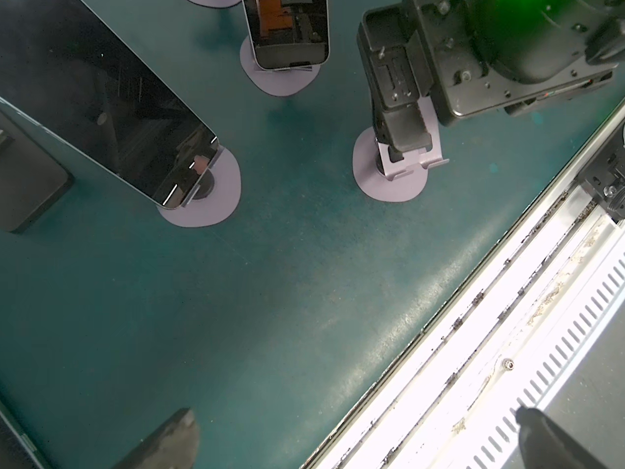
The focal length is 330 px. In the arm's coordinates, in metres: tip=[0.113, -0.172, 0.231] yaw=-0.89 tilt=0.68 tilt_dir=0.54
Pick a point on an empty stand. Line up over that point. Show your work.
Empty stand: pixel (400, 163)
Spot straight below the gripper: (325, 351)
Offset right in the picture ≈ 0.061 m
Offset up in the picture ≈ 0.153 m
Picture right, in the arm's axes = (cos(yaw), sin(yaw)) = (cos(-0.89), sin(-0.89)) = (0.629, -0.777)
Picture up, in the arm's axes = (-sin(yaw), cos(yaw)) = (0.777, 0.629)
Move = offset right · picture right + offset up · picture up = 0.061 · (0.629, -0.777) + 0.153 · (0.777, 0.629) = (0.157, 0.049) m
New position = tip + move = (0.113, -0.172) + (0.157, 0.049) = (0.270, -0.123) m
Distance to move = √(0.157² + 0.049²) = 0.164 m
Lined up before the move (within 0.02 m)? 0.164 ≥ 0.02, so no
